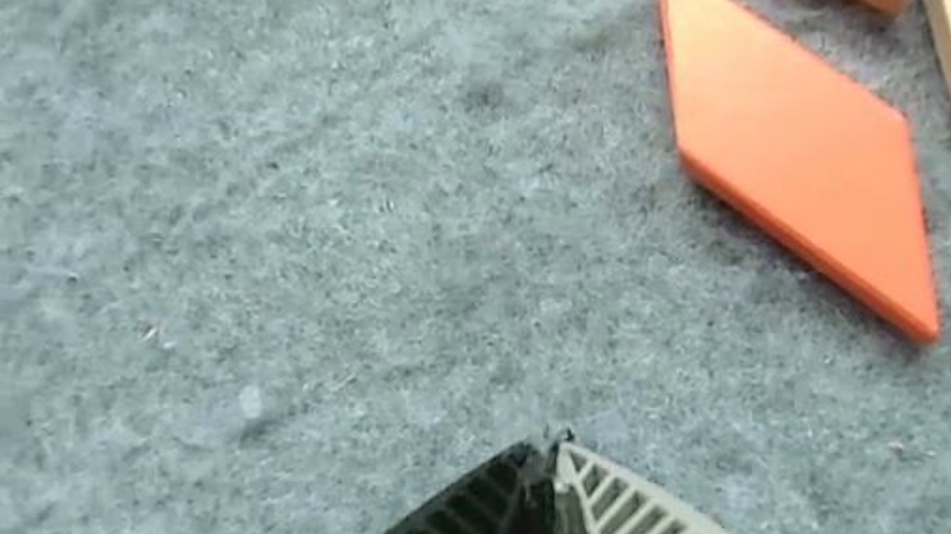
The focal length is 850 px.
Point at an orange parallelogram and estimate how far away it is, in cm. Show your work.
Pixel: (799, 143)
Edges: (745, 216), (849, 75)
Apparent span = sqrt((849 - 745)^2 + (216 - 75)^2) = 175 px
Actual span: about 2.7 cm
Distance from the camera = focal length * actual span / apparent span = 850 * 2.7 / 175 = 13.1 cm
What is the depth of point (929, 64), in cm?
13.8
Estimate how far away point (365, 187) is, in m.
0.152
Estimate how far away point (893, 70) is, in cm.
13.8
